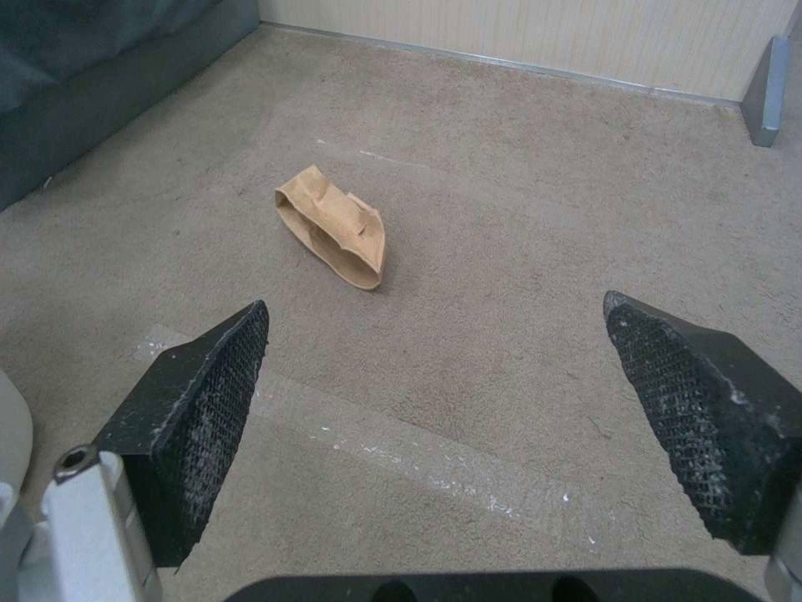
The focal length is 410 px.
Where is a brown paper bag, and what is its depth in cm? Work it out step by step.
Pixel: (332, 222)
Endpoints: (289, 181), (383, 265)
Size in pixels = sqrt((383 - 289)^2 + (265 - 181)^2) = 126 px
True size ≈ 18.3 cm
Depth = focal length * true size / size in pixels = 410 * 18.3 / 126 = 59.5 cm
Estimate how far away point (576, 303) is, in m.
0.556
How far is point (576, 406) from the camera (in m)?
0.466
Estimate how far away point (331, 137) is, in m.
0.795
